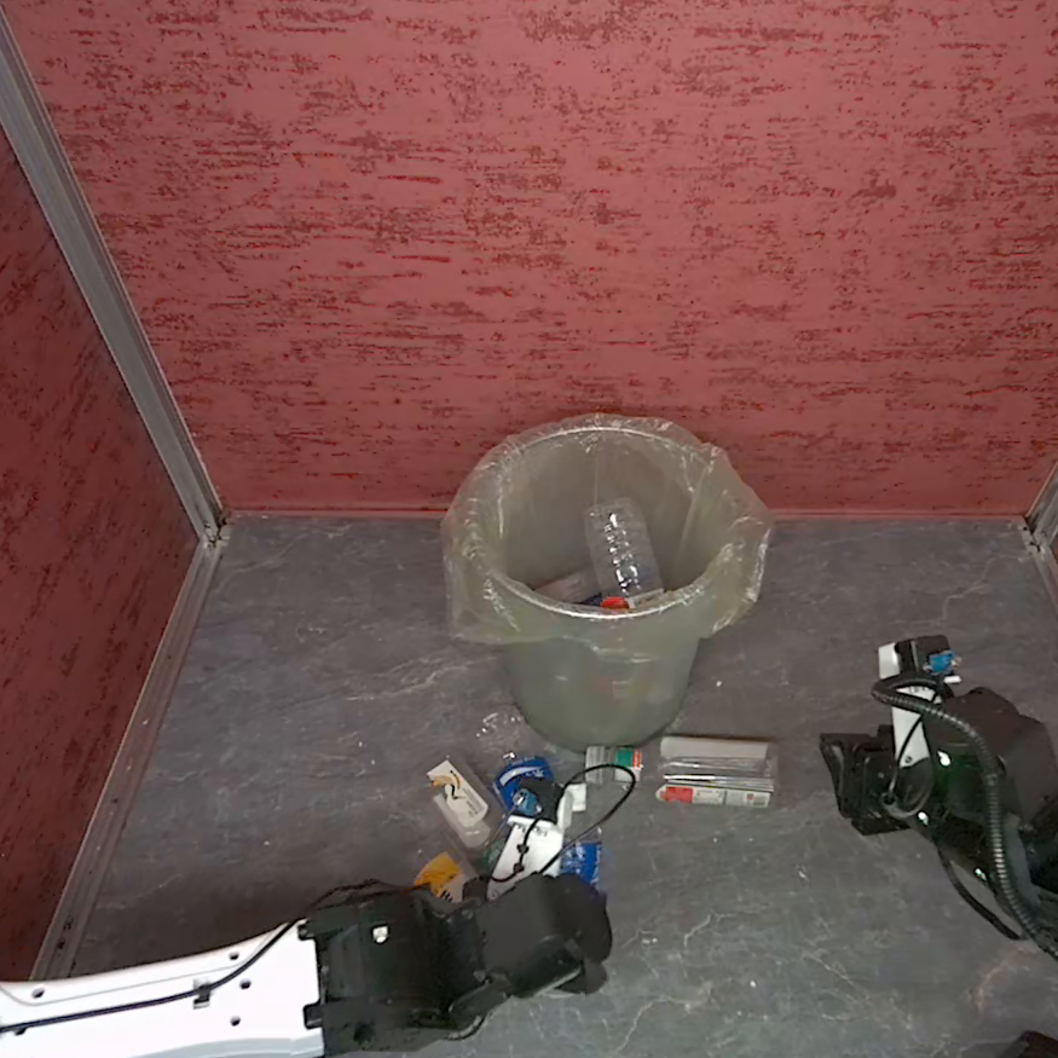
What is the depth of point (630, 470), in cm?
95.2
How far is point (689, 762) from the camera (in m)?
0.99
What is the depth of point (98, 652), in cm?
102.5
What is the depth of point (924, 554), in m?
1.20
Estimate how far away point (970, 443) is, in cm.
116.8
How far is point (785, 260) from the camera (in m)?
0.96
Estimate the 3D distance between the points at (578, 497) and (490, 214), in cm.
31.1
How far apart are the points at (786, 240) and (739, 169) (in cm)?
9.7
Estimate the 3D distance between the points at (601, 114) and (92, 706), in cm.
84.7
